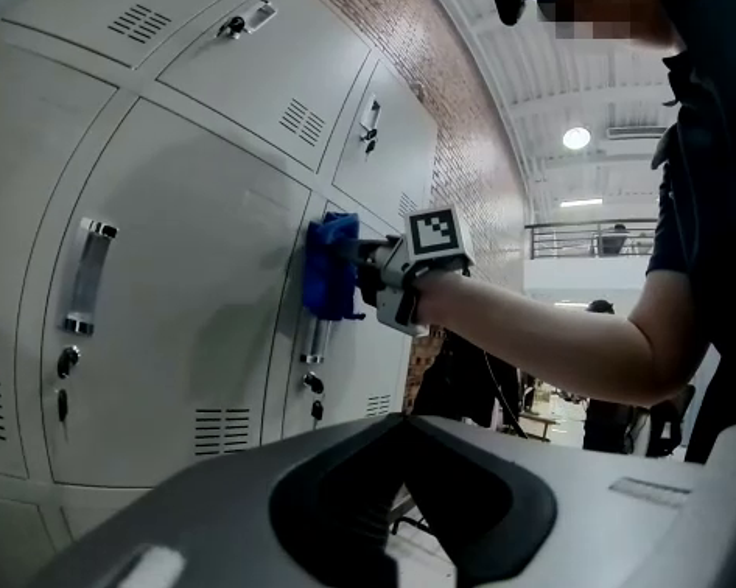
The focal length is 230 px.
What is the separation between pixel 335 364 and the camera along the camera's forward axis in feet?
1.23

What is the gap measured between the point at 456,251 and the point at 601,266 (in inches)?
182.17

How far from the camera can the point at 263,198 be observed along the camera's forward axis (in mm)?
293

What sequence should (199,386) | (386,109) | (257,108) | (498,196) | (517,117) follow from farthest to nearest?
(517,117)
(498,196)
(386,109)
(257,108)
(199,386)

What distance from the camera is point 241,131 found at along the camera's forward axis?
26.3cm

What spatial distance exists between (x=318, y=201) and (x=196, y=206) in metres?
0.17

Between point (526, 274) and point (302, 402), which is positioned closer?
point (302, 402)

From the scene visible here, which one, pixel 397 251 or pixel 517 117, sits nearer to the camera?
pixel 397 251

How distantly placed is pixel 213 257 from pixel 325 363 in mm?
218

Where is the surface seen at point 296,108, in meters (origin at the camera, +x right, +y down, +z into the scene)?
(-0.120, -0.290, 0.315)

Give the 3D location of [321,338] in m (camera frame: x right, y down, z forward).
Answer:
(-0.072, 0.067, 0.357)

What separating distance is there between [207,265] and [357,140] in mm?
342

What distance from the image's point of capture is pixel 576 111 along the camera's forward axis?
2413 mm

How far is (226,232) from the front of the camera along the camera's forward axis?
26.2cm

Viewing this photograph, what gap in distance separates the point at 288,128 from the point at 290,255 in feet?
0.64

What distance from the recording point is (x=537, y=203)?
404.8 centimetres

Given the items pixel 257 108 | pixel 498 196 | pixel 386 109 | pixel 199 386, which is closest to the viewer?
pixel 199 386

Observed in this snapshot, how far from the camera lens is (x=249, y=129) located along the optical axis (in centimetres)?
27.0

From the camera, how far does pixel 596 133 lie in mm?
2474

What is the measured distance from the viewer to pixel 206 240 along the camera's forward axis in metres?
0.24

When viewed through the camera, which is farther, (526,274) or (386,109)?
(526,274)

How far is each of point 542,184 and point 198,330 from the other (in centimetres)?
553.9

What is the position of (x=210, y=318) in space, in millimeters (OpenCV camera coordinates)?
(-181, 26, 249)
